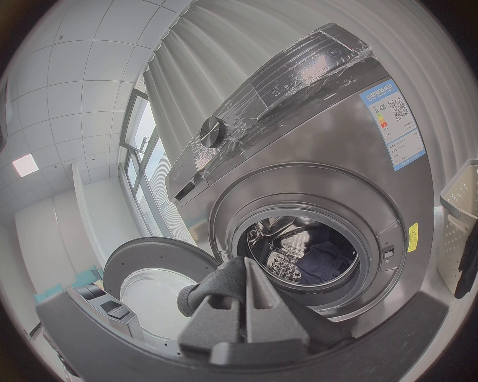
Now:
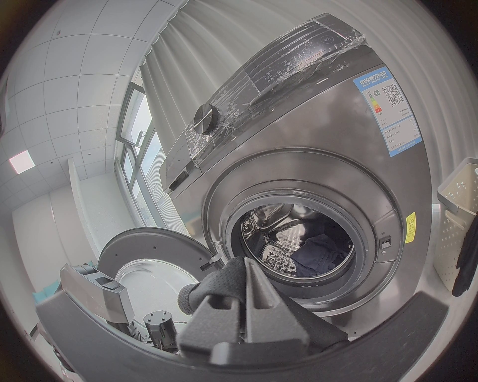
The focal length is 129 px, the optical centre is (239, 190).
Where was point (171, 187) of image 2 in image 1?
[177, 197]
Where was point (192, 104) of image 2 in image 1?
[196, 112]
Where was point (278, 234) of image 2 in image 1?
[282, 241]
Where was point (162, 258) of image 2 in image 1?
[169, 267]
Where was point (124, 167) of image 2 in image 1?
[128, 172]
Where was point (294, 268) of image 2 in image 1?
[299, 275]
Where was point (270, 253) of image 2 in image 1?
[275, 260]
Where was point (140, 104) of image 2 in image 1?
[143, 110]
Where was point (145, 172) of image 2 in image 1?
[148, 177]
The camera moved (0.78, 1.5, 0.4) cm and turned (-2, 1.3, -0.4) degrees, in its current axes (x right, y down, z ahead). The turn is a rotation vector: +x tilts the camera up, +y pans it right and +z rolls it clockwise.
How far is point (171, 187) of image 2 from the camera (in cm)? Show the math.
Same point in image 1: (177, 197)
Lens distortion: small
Corrected for the turn = (177, 197) rotated by (2, -1.3, 0.4) degrees = (173, 192)
Disparity in y = 192 - 187 = 5 px, too small to triangulate
Depth by eye ≈ 36.4 cm
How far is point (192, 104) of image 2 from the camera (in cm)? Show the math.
Same point in image 1: (196, 112)
Lens distortion: too large to triangulate
Depth by eye ≈ 83.0 cm
